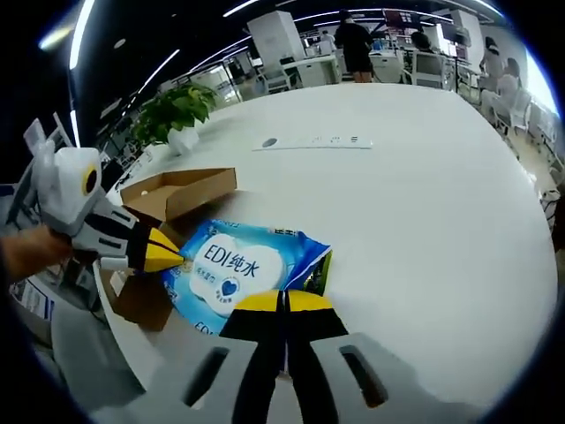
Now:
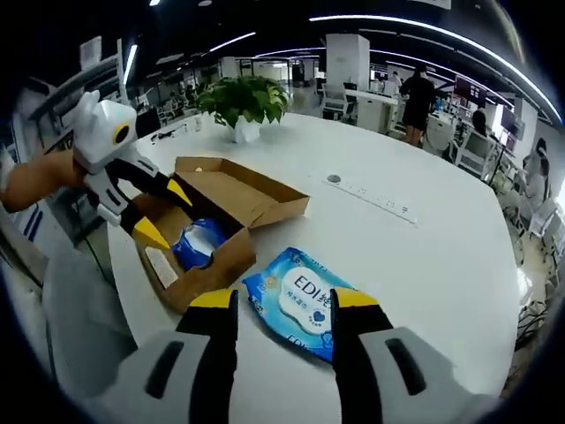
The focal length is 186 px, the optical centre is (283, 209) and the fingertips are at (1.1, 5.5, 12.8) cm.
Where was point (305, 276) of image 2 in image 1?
[216, 243]
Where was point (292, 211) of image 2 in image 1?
[218, 189]
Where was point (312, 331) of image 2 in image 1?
[220, 312]
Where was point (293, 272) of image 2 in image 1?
[206, 245]
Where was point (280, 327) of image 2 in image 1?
[190, 313]
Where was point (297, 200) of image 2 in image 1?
[214, 175]
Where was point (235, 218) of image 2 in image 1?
[159, 219]
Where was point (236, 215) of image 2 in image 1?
[159, 216]
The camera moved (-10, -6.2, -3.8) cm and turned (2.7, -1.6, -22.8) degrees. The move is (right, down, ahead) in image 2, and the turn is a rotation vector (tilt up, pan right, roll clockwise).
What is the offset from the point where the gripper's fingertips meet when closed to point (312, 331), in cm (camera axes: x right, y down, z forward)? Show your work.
Same point in image 1: (220, 312)
Lens distortion: too large to triangulate
Depth ≈ 19.0 cm
Right of the camera ≈ 3.7 cm
Down from the camera ≈ 15.0 cm
Offset = (right, down, depth) - fingertips = (3.7, 15.0, 19.0) - (1.1, 5.5, 12.8) = (2.6, 9.5, 6.2) cm
Would the fingertips close on that exact spot? no
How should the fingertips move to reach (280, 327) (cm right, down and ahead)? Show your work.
Same point in image 1: (190, 313)
Lens distortion: too large to triangulate
Depth ≈ 19.9 cm
Right of the camera ≈ -0.4 cm
Down from the camera ≈ 14.8 cm
Offset = (right, down, depth) - fingertips = (-0.4, 14.8, 19.9) - (1.1, 5.5, 12.8) = (-1.5, 9.3, 7.1) cm
Would the fingertips close on that exact spot? no
